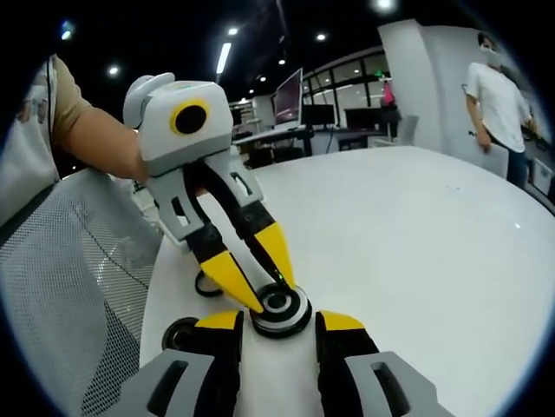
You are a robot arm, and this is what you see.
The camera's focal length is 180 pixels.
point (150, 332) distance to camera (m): 0.111
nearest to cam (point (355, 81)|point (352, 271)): point (352, 271)
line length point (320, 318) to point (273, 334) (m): 0.033
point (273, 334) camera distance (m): 0.105
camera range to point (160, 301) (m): 0.144
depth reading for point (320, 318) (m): 0.099
